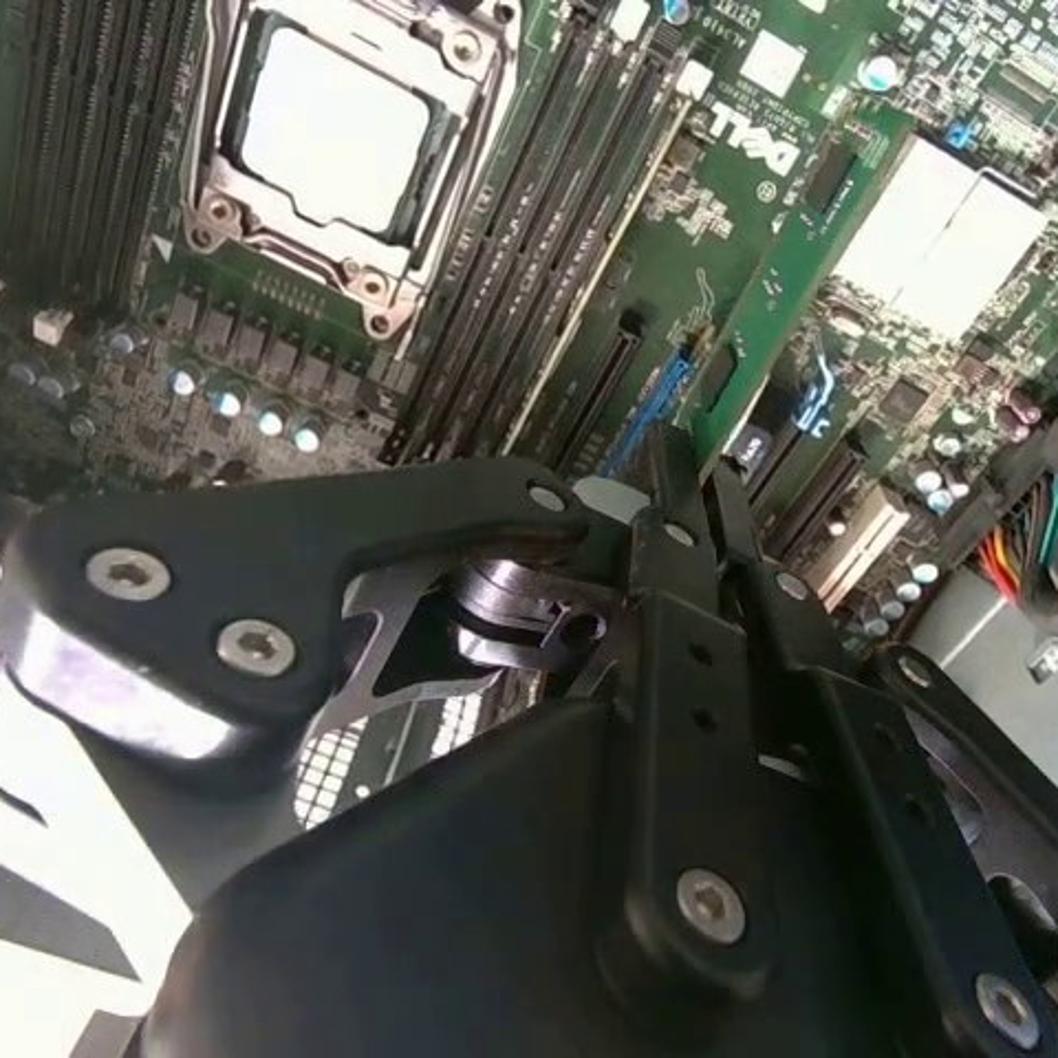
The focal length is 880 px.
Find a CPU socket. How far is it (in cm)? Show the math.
Location: (351, 115)
Edges: (197, 133), (476, 173)
Size in pixels = √((476 − 197)² + (173 − 133)²) = 282 px
Physical size ≈ 7.7 cm
Depth = focal length × physical size / size in pixels = 880 × 7.7 / 282 = 24.0 cm
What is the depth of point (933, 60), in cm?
22.4
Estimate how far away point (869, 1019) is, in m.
0.070
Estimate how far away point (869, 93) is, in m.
0.228
